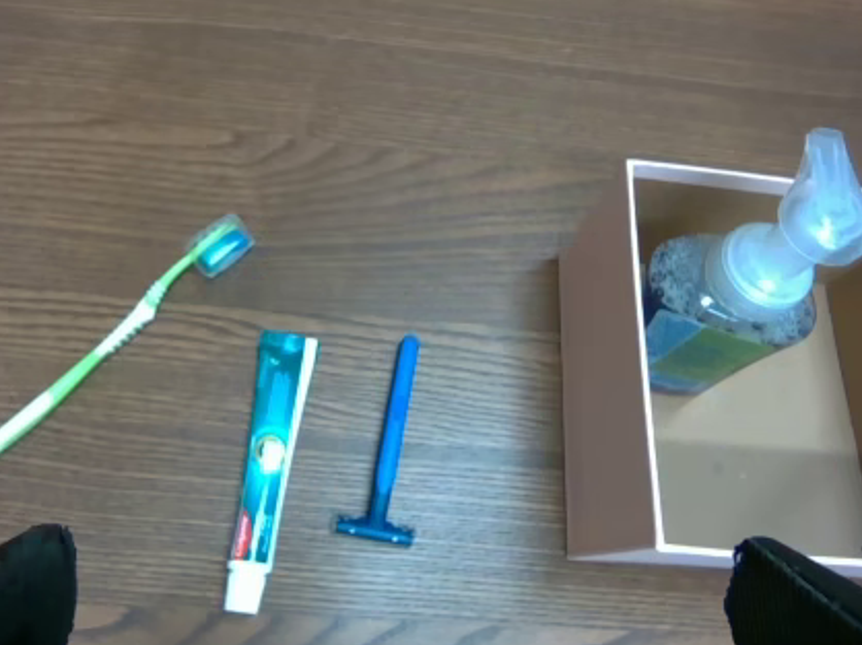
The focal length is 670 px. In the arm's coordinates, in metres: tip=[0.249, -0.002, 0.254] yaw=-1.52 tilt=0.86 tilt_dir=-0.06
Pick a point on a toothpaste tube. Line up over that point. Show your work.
Toothpaste tube: at (287, 351)
Spot straight below the gripper: (331, 587)
Offset right in the picture: about -0.031 m
Offset up in the picture: about 0.122 m
Picture right, in the arm's axes = (cos(yaw), sin(yaw)) = (cos(-1.52), sin(-1.52)) = (0.051, -0.999)
Picture up, in the arm's axes = (-sin(yaw), cos(yaw)) = (0.999, 0.051)
Move = offset right * picture right + offset up * picture up = -0.031 * (0.051, -0.999) + 0.122 * (0.999, 0.051) = (0.120, 0.037) m
Target = tip + move = (0.249, -0.002) + (0.120, 0.037) = (0.369, 0.035) m
Distance to move = sqrt(0.120^2 + 0.037^2) = 0.126 m
Already lined up (within 0.02 m)? 0.126 >= 0.02, so no
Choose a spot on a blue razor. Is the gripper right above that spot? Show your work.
Blue razor: at (370, 526)
Spot straight below the gripper: (331, 587)
Offset right in the picture: about 0.018 m
Offset up in the picture: about 0.029 m
Picture right, in the arm's axes = (cos(yaw), sin(yaw)) = (cos(-1.52), sin(-1.52)) = (0.051, -0.999)
Picture up, in the arm's axes = (-sin(yaw), cos(yaw)) = (0.999, 0.051)
Move = offset right * picture right + offset up * picture up = 0.018 * (0.051, -0.999) + 0.029 * (0.999, 0.051) = (0.030, -0.017) m
Target = tip + move = (0.249, -0.002) + (0.030, -0.017) = (0.279, -0.019) m
Distance to move = sqrt(0.030^2 + (-0.017)^2) = 0.034 m
Lined up (within 0.02 m)? 0.034 >= 0.02, so no
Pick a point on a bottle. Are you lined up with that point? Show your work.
Bottle: at (726, 283)
Spot straight below the gripper: (331, 587)
Offset right in the picture: about 0.163 m
Offset up in the picture: about 0.126 m
Picture right, in the arm's axes = (cos(yaw), sin(yaw)) = (cos(-1.52), sin(-1.52)) = (0.051, -0.999)
Picture up, in the arm's axes = (-sin(yaw), cos(yaw)) = (0.999, 0.051)
Move = offset right * picture right + offset up * picture up = 0.163 * (0.051, -0.999) + 0.126 * (0.999, 0.051) = (0.134, -0.156) m
Target = tip + move = (0.249, -0.002) + (0.134, -0.156) = (0.383, -0.158) m
Distance to move = sqrt(0.134^2 + (-0.156)^2) = 0.206 m
Lined up (within 0.02 m)? 0.206 >= 0.02, so no
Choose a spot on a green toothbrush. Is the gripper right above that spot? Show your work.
Green toothbrush: at (223, 242)
Spot straight below the gripper: (331, 587)
Offset right in the picture: about -0.073 m
Offset up in the picture: about 0.185 m
Picture right, in the arm's axes = (cos(yaw), sin(yaw)) = (cos(-1.52), sin(-1.52)) = (0.051, -0.999)
Picture up, in the arm's axes = (-sin(yaw), cos(yaw)) = (0.999, 0.051)
Move = offset right * picture right + offset up * picture up = -0.073 * (0.051, -0.999) + 0.185 * (0.999, 0.051) = (0.181, 0.082) m
Target = tip + move = (0.249, -0.002) + (0.181, 0.082) = (0.430, 0.080) m
Distance to move = sqrt(0.181^2 + 0.082^2) = 0.199 m
Lined up (within 0.02 m)? 0.199 >= 0.02, so no
